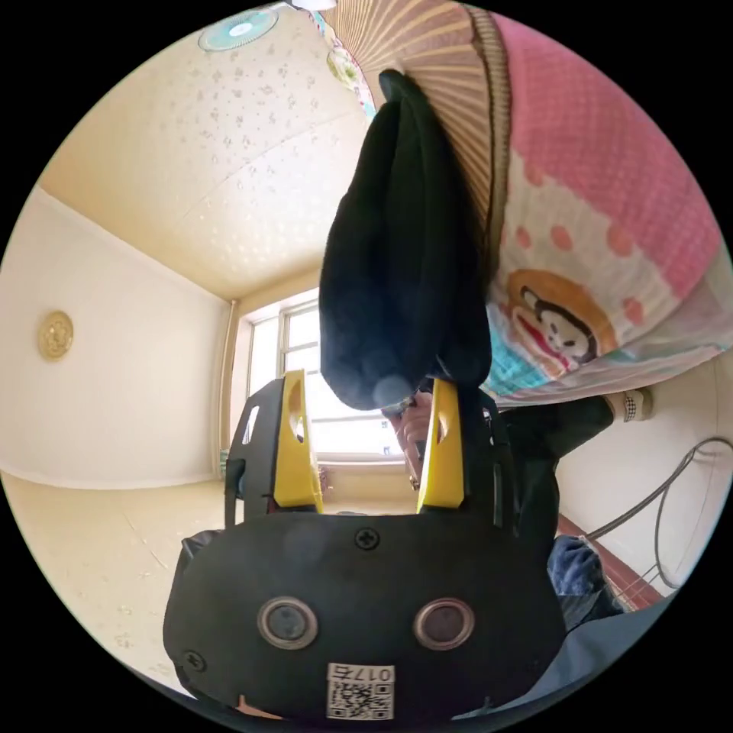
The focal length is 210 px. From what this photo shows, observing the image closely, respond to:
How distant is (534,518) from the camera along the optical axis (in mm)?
215

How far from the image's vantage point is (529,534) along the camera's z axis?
203 mm
